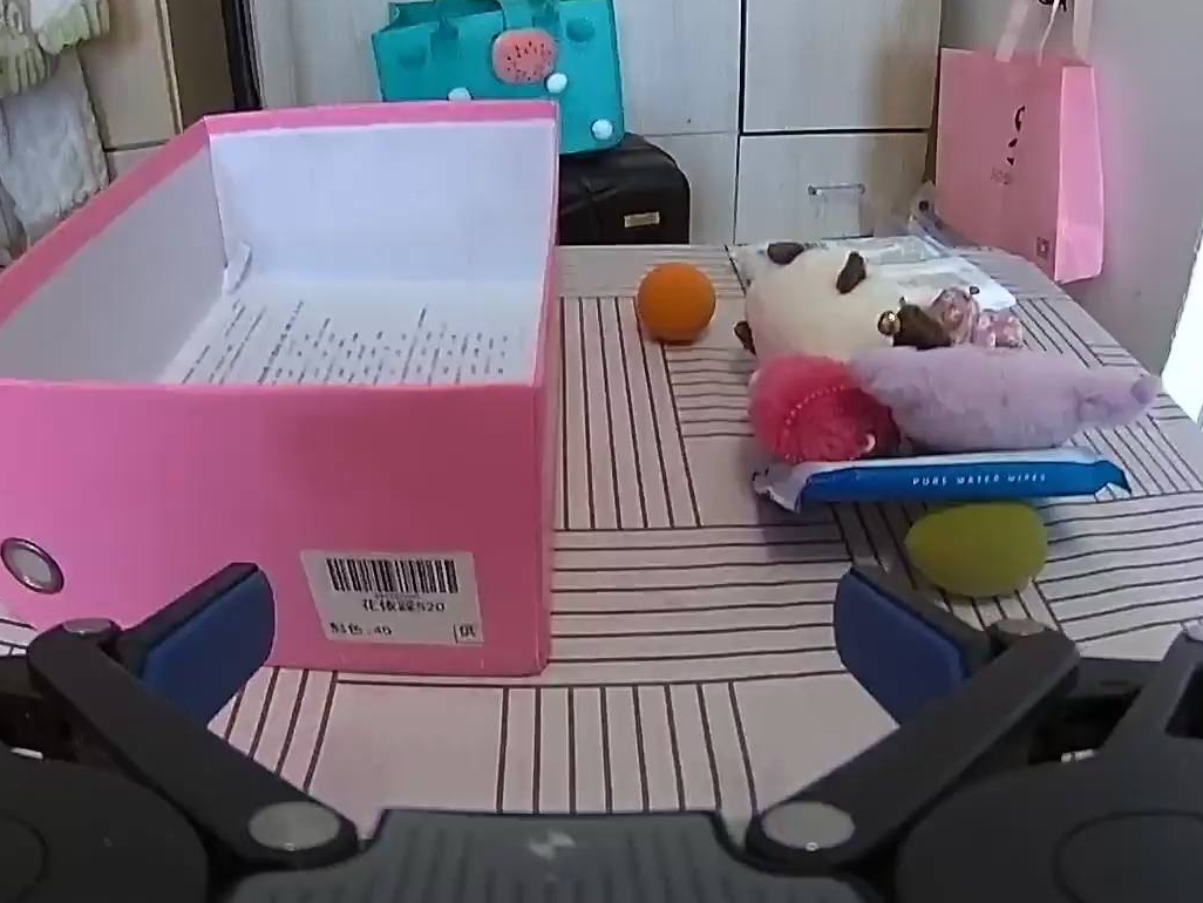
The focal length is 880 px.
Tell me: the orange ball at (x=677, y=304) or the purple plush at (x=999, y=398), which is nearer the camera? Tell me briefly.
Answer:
I'd say the purple plush.
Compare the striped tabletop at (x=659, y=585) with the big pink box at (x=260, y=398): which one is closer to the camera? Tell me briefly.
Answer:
Should be the big pink box.
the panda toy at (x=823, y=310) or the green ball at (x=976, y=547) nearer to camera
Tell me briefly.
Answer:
The green ball is nearer the lens.
